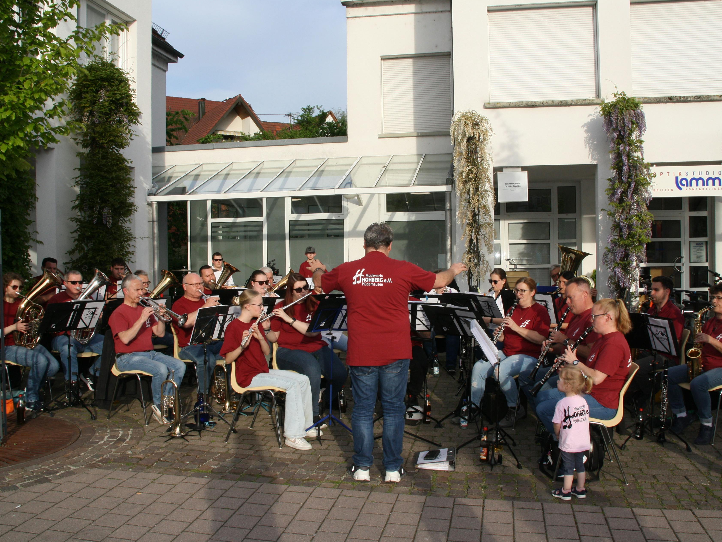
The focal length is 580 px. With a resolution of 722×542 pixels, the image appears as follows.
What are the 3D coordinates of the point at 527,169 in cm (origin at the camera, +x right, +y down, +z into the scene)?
(333, -201, 1156)

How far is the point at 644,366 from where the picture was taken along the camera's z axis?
569cm

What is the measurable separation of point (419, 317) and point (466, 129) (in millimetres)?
5114

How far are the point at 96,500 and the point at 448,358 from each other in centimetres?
551

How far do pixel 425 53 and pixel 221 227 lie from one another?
242 inches

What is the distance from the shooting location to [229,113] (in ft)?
122

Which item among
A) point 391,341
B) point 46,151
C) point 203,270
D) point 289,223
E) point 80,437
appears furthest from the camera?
point 289,223

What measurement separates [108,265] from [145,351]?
5.73m

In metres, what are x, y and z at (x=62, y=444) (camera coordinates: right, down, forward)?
(-2.81, 1.63, 5.59)

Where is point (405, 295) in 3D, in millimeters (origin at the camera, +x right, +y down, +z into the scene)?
(348, 193, 4525)

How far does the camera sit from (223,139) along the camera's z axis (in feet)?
106

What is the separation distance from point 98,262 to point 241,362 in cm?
697

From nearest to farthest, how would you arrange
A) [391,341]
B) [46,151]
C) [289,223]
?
[391,341] < [46,151] < [289,223]

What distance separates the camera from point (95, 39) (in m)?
7.61

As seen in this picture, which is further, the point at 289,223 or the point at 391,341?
the point at 289,223

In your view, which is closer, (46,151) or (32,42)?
(32,42)

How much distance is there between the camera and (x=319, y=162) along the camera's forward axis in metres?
13.4

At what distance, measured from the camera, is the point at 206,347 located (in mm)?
6553

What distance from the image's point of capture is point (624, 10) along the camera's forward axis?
1056 cm

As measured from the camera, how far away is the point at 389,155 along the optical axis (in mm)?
13281

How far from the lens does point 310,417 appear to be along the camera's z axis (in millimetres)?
5735

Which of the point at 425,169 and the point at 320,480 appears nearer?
the point at 320,480

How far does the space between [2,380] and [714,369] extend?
269 inches
